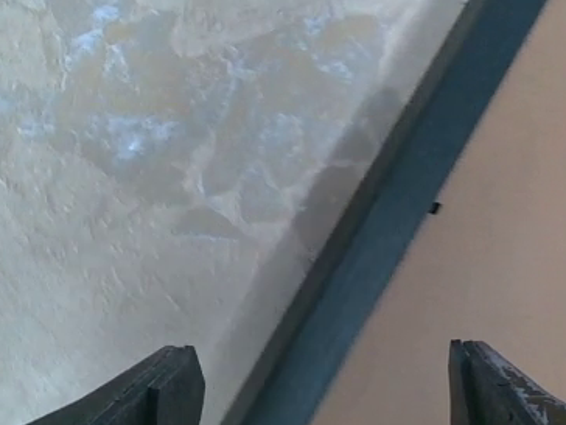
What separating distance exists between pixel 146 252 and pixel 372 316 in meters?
0.073

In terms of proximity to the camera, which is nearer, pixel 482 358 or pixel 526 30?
pixel 482 358

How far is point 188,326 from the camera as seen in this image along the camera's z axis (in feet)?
0.698

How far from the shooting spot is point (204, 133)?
8.52 inches

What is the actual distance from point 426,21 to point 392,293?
9.6 cm

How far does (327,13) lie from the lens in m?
0.225

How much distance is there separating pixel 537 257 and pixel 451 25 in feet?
0.283

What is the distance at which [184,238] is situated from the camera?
21.4cm

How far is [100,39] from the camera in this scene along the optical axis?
0.212 m

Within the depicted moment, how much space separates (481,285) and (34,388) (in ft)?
0.463

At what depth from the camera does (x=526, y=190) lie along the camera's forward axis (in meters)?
0.218

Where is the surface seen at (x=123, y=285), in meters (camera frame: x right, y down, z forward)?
(-0.048, 0.022, 0.210)

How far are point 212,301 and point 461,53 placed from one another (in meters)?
0.113

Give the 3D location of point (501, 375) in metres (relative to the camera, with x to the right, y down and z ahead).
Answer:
(0.039, 0.029, 0.114)

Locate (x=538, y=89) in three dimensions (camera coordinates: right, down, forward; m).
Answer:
(0.087, -0.042, 0.221)

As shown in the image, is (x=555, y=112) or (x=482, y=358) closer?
(x=482, y=358)

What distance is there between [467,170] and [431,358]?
63 mm

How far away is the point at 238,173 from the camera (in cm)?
21.8

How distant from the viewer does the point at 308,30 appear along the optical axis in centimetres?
22.4

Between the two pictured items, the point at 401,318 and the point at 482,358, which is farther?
the point at 401,318

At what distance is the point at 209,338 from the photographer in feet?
0.700
